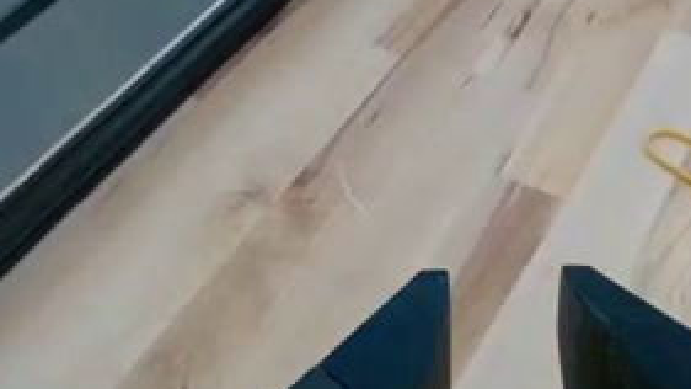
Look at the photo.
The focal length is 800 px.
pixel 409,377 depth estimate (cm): 7.4
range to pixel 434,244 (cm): 38.9
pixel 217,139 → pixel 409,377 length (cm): 39.4
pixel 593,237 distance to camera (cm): 37.7
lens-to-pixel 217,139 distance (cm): 45.8
